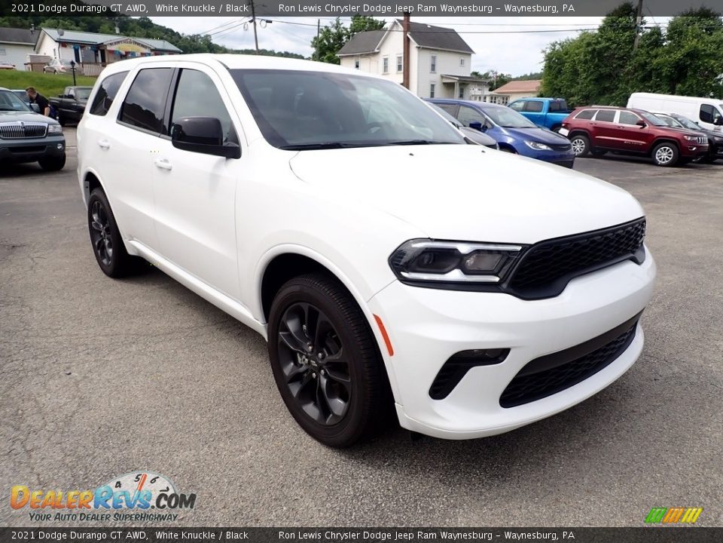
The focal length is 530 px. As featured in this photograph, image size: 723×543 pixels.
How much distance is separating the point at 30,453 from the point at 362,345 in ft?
5.34

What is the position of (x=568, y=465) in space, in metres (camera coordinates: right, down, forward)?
(0.92, 0.86, 2.36)

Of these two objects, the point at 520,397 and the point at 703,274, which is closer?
the point at 520,397

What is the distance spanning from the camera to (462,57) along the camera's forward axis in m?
50.4

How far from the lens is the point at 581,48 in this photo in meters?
32.1

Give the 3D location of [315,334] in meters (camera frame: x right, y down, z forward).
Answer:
(-0.21, 0.28, 2.38)

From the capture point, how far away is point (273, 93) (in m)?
3.01

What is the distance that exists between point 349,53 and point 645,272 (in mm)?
53089

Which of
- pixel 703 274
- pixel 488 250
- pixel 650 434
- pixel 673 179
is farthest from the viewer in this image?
pixel 673 179

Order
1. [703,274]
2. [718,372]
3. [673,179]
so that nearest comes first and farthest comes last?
[718,372]
[703,274]
[673,179]

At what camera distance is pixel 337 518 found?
207 centimetres

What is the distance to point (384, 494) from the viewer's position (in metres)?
2.20

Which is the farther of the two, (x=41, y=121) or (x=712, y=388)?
(x=41, y=121)

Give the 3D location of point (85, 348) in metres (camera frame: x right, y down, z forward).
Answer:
(-1.79, 0.50, 3.43)

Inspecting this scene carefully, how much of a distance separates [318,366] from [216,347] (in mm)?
1304

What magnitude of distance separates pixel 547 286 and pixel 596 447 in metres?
0.95

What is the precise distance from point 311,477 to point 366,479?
0.24m

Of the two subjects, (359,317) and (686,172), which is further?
(686,172)

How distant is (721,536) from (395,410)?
1302 mm

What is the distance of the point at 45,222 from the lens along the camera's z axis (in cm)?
695

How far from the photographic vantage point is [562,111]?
71.3ft

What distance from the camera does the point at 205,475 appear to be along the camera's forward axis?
2.28 meters

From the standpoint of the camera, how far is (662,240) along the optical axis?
6.45 m
